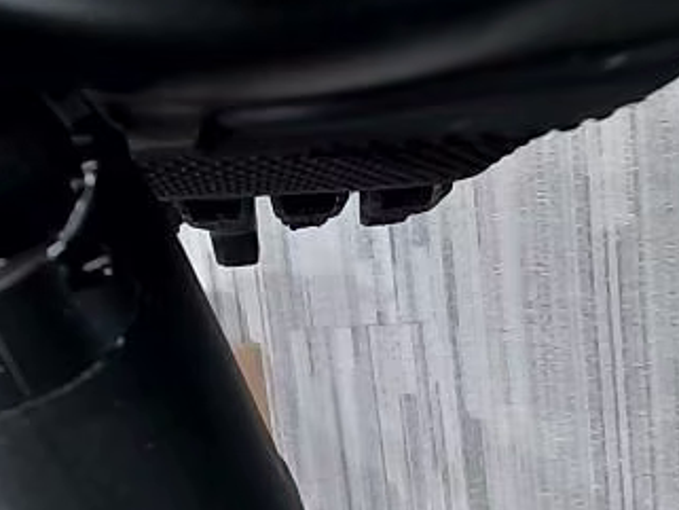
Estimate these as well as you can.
<question>How far away from the viewer does pixel (x=616, y=39) sit? In inches, please. Digits only.</question>
<answer>2.4</answer>
<question>Pixel (x=297, y=506) — depth? In inches, please. Digits only.</question>
<answer>2.9</answer>
<question>What's the camera depth reading for pixel (x=493, y=290)? In inches, please. Digits only.</question>
<answer>30.0</answer>
<question>What depth would a depth sensor at the camera report for pixel (x=451, y=475)? In inches, please. Digits only.</question>
<answer>32.2</answer>
<question>Estimate, in the real 3D scene, the distance from pixel (x=451, y=475) to pixel (x=149, y=147). In inches, please. Digits only.</question>
<answer>32.4</answer>
<question>Q: distance between pixel (x=616, y=39) and pixel (x=622, y=422)? In inches, please. Digits only.</question>
<answer>27.1</answer>
<question>Distance, pixel (x=493, y=290) to pixel (x=599, y=324)? In inches, please. Digits only.</question>
<answer>4.6</answer>
